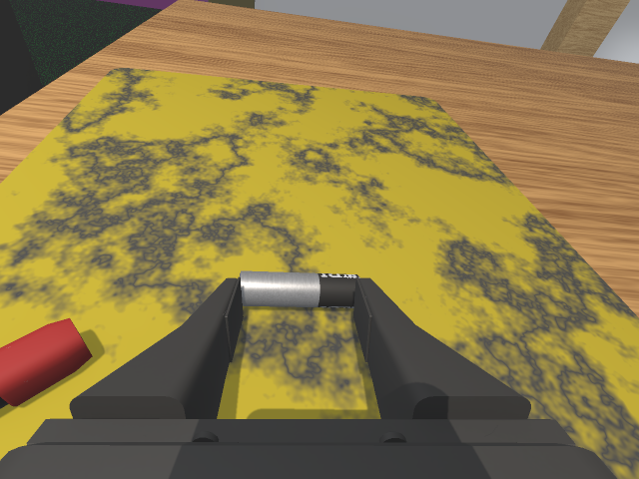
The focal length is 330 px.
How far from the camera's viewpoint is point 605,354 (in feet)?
0.50

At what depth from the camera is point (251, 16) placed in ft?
1.74

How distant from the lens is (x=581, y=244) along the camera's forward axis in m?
0.21

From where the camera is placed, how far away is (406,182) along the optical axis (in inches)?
9.10

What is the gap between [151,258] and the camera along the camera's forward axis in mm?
147

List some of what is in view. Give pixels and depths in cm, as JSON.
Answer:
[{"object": "battery", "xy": [298, 289], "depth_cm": 13.3}, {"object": "plug", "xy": [17, 370], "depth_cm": 9.0}]

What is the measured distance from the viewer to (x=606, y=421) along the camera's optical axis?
0.429ft

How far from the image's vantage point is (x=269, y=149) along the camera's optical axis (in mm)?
234

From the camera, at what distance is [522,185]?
256 millimetres

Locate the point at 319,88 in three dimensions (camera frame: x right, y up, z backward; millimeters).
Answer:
(0, 152, -337)

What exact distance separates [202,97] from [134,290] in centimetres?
20.6

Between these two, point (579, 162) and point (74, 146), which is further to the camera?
point (579, 162)

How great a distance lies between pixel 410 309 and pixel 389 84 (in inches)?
12.19

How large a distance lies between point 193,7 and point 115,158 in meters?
0.46

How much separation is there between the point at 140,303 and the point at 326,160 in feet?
0.51

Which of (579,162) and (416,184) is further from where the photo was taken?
(579,162)

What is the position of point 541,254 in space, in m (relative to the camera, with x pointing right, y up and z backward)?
(0.123, -0.009, -0.197)
